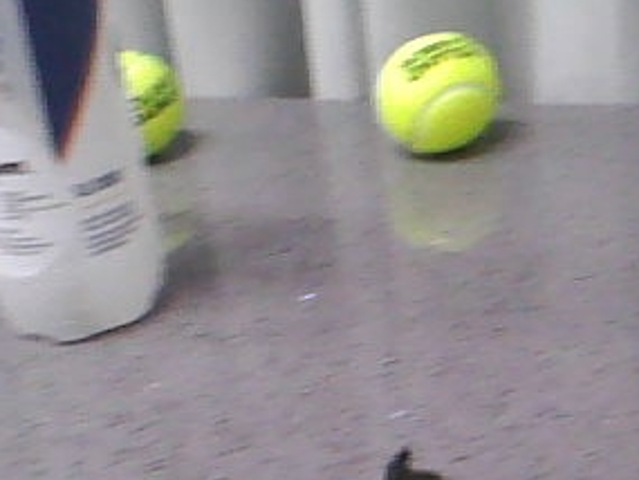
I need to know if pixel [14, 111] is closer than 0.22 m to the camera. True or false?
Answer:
false
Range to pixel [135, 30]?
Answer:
0.830 m or so.
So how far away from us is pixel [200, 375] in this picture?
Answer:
Around 0.449 m.
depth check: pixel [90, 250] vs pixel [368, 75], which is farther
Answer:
Pixel [368, 75] sits farther back.
